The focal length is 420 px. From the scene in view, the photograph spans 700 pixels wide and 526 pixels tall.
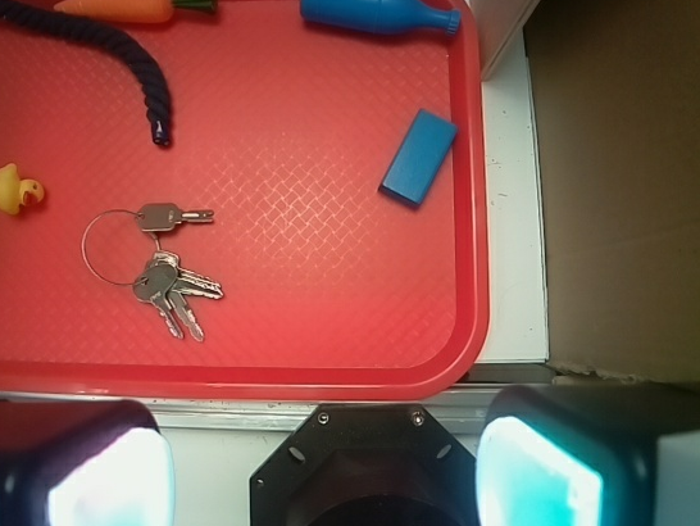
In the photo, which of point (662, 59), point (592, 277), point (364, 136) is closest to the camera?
point (662, 59)

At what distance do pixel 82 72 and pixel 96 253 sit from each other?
0.140 metres

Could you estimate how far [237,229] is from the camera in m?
0.287

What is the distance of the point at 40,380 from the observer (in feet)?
0.842

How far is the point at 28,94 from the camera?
289 millimetres

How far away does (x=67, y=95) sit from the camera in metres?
0.291

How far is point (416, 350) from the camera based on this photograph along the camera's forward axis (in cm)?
28.6

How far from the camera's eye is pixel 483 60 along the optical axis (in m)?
0.306

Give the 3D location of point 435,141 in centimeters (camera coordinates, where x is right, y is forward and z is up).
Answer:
(5.8, 29.3, 8.2)

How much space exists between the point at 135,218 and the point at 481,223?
0.765 ft

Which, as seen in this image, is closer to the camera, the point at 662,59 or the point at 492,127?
the point at 662,59

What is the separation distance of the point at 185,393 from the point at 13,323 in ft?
0.457

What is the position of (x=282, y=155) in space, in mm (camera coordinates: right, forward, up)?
(-47, 296, 75)

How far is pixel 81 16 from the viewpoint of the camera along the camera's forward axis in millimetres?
286

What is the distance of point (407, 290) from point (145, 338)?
0.181 metres

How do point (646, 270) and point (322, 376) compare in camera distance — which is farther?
point (322, 376)

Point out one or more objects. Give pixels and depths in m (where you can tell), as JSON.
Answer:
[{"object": "blue block", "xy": [418, 158], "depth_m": 0.291}, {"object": "red tray", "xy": [308, 358], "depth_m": 0.280}, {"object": "orange carrot toy", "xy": [133, 0], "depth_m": 0.283}, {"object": "yellow duck", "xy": [17, 189], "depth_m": 0.268}, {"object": "dark blue rope", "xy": [94, 32]}, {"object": "blue bottle", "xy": [371, 3], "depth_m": 0.290}]

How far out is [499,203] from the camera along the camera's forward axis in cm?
30.4
